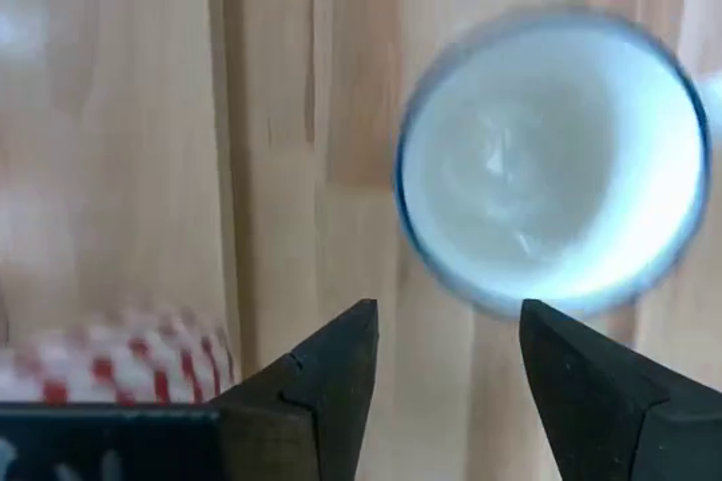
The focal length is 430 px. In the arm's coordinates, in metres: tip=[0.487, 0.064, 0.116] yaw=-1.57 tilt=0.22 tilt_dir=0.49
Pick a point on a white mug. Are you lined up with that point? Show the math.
White mug: pixel (518, 182)
Spot straight below the gripper: (460, 244)
Error right in the picture ≈ 0.029 m
Error up in the picture ≈ 0.032 m
Picture right, in the arm's axes = (cos(yaw), sin(yaw)) = (cos(-1.57), sin(-1.57)) = (0.001, -1.000)
Picture up, in the arm's axes = (-sin(yaw), cos(yaw)) = (1.000, 0.001)
Move = error right × picture right + error up × picture up = 0.029 × (0.001, -1.000) + 0.032 × (1.000, 0.001) = (0.032, -0.029) m
New position = tip + move = (0.487, 0.064) + (0.032, -0.029) = (0.519, 0.035) m
Length of the move = √(0.032² + (-0.029)²) = 0.043 m
Lined up (within 0.02 m)? 0.043 ≥ 0.02, so no
